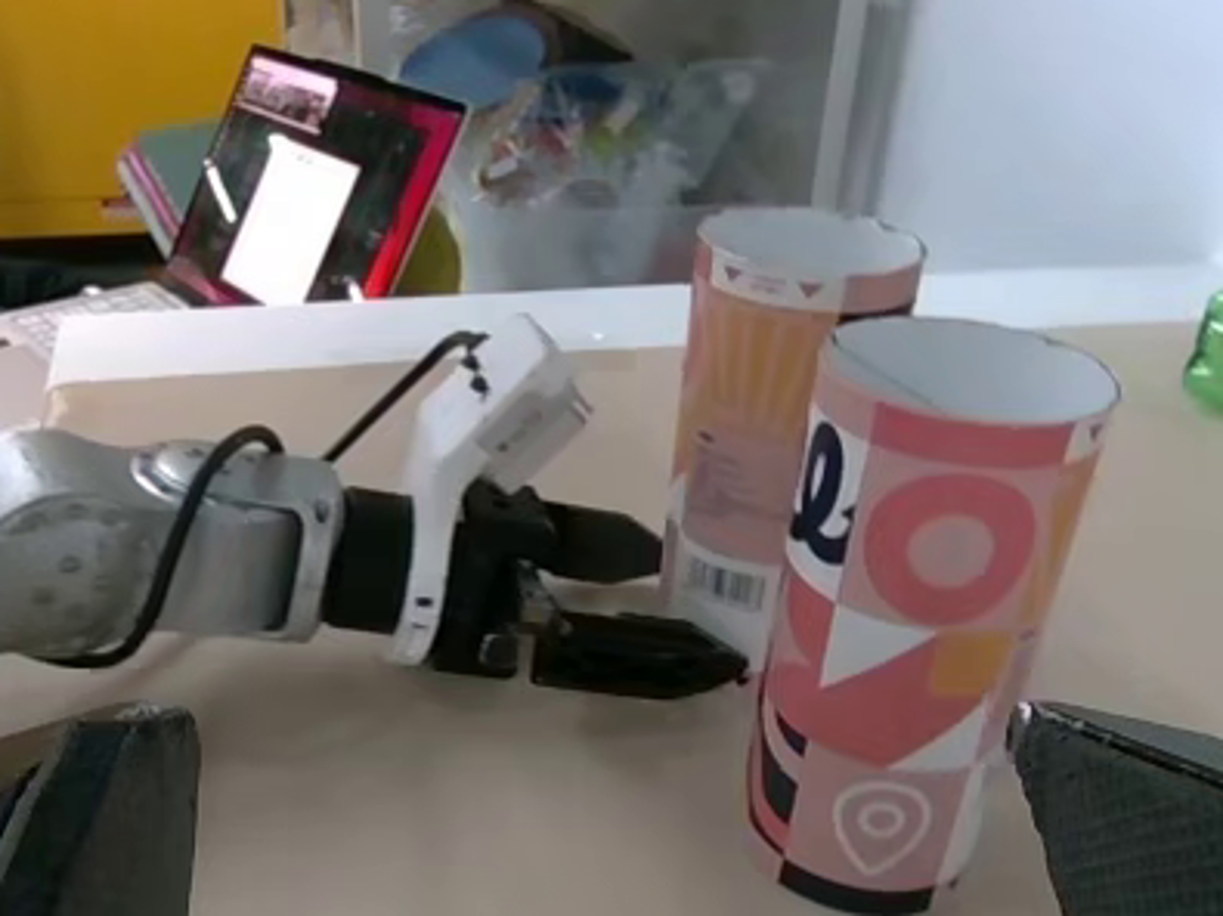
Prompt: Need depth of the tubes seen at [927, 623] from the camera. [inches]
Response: Depth: 11in.

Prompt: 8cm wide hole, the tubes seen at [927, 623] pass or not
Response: Yep.

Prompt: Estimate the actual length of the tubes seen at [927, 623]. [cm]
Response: Around 16cm long.

